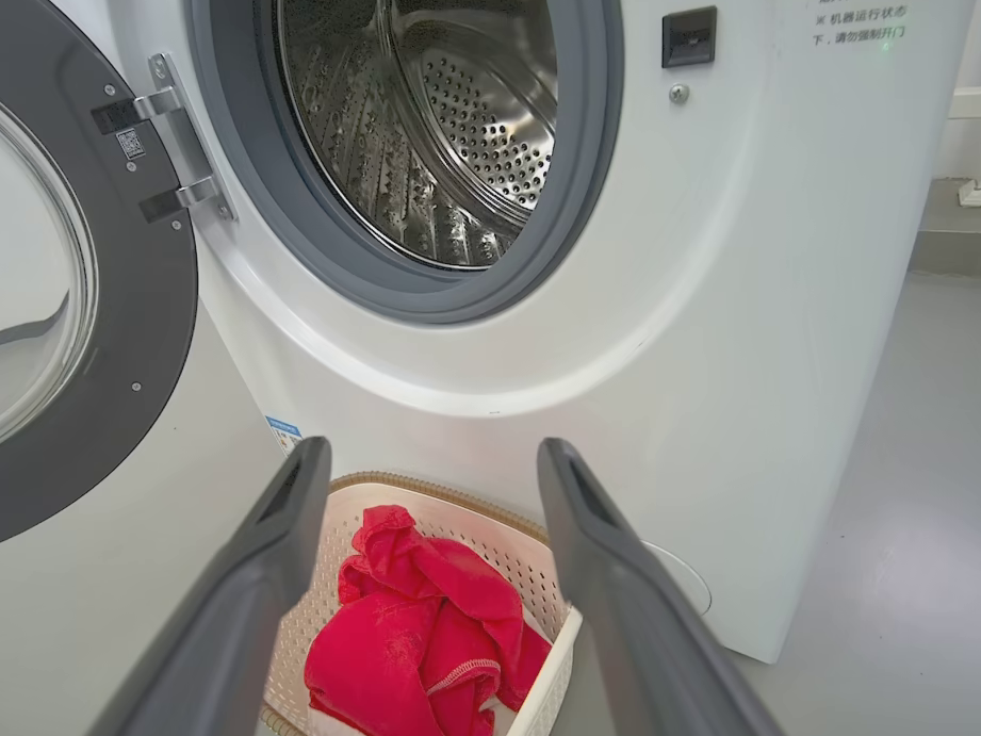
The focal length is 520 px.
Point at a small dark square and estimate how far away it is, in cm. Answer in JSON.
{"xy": [689, 26], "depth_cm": 23.5}
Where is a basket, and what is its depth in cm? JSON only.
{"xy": [500, 535], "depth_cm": 50.1}
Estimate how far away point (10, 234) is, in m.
0.423
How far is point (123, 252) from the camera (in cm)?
47.6
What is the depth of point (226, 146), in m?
0.478
